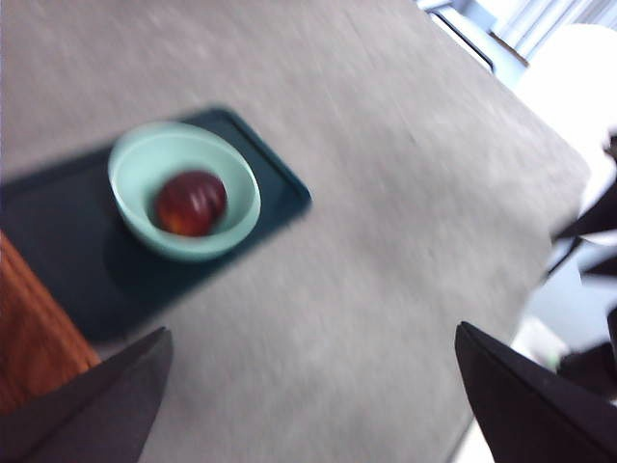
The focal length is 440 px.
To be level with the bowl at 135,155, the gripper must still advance 268 millimeters.
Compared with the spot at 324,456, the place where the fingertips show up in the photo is higher.
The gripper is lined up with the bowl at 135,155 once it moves 155 millimeters to the left and 1 millimeter up.
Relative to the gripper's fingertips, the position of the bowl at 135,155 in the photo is higher.
